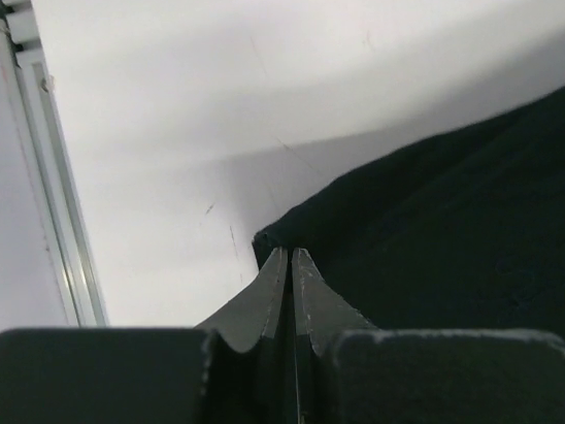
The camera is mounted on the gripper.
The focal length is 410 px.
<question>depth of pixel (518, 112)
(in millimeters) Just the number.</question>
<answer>260</answer>
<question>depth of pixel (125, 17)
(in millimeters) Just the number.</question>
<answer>293</answer>
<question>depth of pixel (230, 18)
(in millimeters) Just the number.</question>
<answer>282</answer>
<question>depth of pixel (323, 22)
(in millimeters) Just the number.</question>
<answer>274</answer>
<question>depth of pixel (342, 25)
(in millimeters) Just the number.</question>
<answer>272</answer>
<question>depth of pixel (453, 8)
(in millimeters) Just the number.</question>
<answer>260</answer>
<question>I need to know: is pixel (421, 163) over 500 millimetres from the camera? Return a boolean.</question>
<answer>false</answer>
